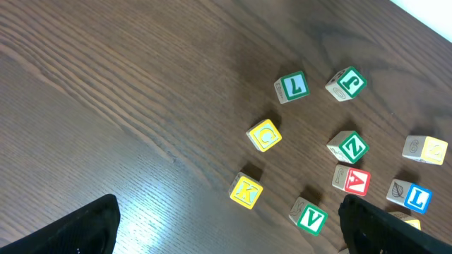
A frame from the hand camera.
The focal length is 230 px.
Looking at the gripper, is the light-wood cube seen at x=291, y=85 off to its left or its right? right
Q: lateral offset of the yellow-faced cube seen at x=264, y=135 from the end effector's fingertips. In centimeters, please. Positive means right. 4.4
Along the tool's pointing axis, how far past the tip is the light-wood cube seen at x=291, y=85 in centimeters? 20.3
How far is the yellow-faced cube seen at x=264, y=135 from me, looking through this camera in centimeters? 27.5
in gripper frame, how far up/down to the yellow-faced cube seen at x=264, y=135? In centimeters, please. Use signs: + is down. 5.7
